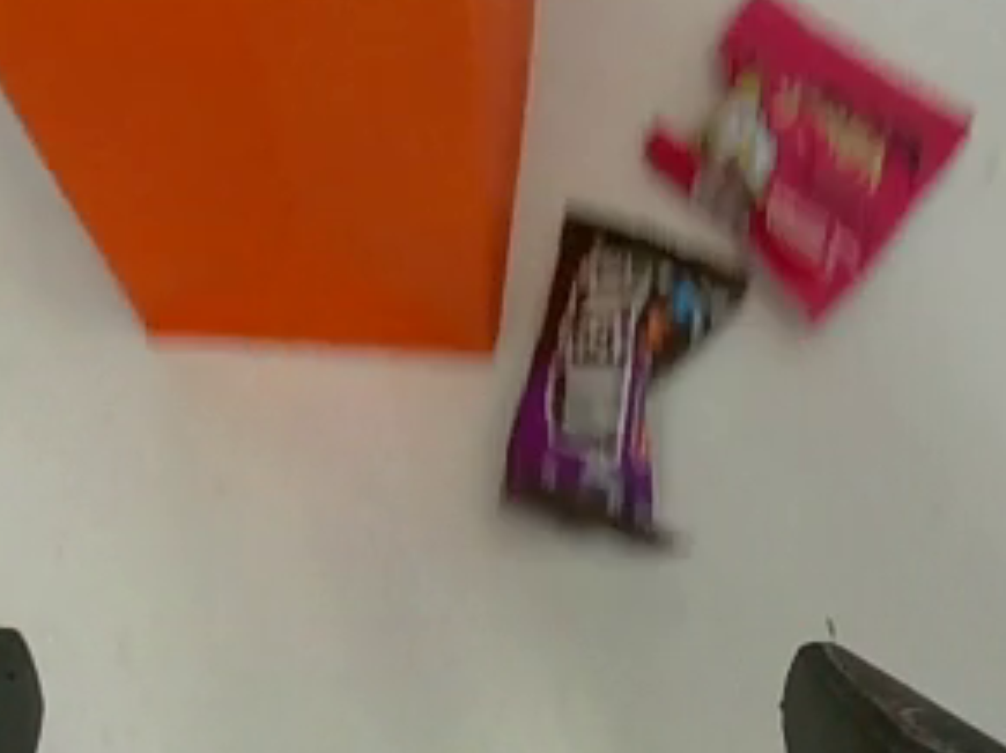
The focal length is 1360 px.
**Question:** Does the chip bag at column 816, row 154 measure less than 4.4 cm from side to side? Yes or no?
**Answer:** no

